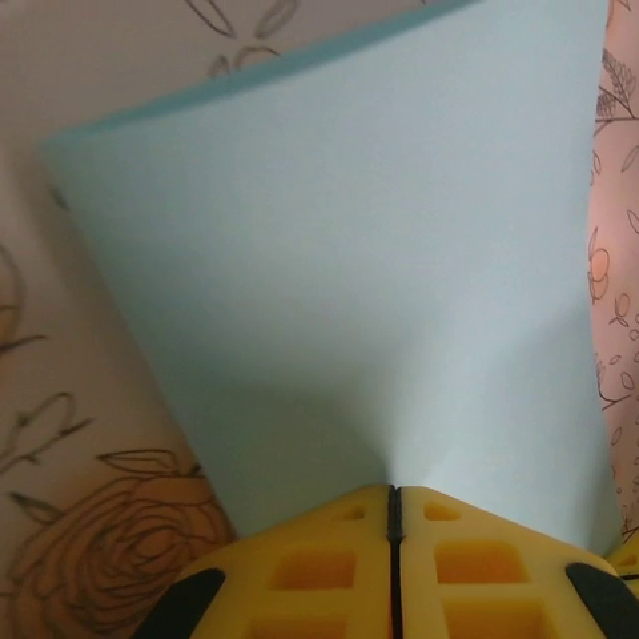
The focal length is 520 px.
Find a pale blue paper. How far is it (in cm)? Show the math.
Location: (336, 233)
Opposite edges: (324, 44), (336, 494)
Size in pixels = sqrt((336 - 324)^2 + (494 - 44)^2) = 450 px
True size ≈ 6.9 cm
Depth = focal length * true size / size in pixels = 520 * 6.9 / 450 = 8.0 cm
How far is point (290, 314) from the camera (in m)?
0.074
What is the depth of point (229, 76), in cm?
6.4
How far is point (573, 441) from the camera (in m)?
0.141
